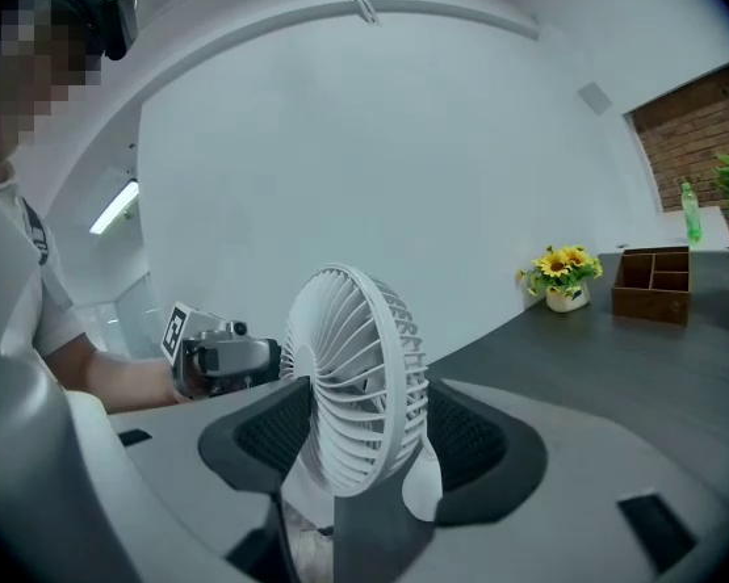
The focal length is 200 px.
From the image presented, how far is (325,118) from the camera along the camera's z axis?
0.45 m

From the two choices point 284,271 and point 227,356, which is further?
point 284,271

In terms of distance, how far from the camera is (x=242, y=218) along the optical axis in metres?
0.47

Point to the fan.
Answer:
(355, 395)

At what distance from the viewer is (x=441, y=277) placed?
0.51m

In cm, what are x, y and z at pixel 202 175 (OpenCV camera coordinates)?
(-48.8, -34.5, 44.5)

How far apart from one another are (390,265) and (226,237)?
1.489 feet

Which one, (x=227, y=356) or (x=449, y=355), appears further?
(x=449, y=355)

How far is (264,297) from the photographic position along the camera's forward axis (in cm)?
49.1

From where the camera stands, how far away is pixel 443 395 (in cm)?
7.7

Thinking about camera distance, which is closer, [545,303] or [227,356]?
[227,356]

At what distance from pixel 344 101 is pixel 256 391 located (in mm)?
711

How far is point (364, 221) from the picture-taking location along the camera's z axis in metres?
0.49

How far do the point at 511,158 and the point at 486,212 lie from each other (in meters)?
0.25

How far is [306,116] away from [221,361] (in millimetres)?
644

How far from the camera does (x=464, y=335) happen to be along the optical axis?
531 millimetres

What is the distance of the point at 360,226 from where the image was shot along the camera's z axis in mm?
487

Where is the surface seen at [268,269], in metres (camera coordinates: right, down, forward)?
(-0.249, -0.055, 0.485)
